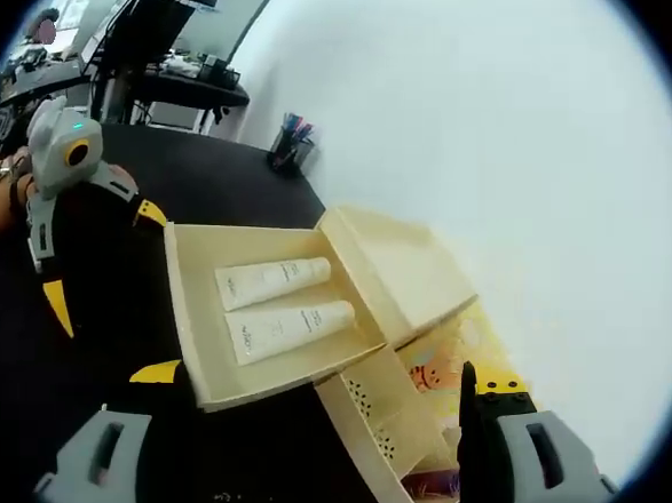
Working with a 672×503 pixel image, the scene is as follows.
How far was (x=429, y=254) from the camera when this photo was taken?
0.298 metres

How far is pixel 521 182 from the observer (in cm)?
25.6

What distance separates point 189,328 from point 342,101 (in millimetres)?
594

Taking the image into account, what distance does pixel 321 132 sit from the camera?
22.64 inches

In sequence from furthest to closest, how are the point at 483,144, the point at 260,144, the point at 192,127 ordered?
1. the point at 192,127
2. the point at 260,144
3. the point at 483,144

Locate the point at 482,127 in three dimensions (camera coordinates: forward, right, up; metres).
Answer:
(0.292, 0.230, 0.193)

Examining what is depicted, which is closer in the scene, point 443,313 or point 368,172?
point 443,313

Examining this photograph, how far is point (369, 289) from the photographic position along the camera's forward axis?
189 mm

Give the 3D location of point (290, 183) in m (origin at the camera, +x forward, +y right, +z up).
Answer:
(0.539, -0.105, 0.158)

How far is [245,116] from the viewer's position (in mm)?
1000

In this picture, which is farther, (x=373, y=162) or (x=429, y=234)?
(x=373, y=162)

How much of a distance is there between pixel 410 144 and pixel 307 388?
1.346 ft

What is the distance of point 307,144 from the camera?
53.3cm

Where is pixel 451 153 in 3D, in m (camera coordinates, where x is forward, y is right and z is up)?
(0.337, 0.187, 0.157)

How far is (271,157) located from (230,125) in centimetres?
89.6

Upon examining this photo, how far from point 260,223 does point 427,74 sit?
1.391 ft

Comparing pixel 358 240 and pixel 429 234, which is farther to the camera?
pixel 429 234

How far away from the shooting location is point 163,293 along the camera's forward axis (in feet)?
0.678

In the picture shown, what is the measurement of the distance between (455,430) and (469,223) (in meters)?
0.284

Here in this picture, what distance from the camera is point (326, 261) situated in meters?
0.232

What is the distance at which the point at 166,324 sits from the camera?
0.620 ft

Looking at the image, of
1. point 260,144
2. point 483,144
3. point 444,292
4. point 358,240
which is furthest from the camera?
point 260,144
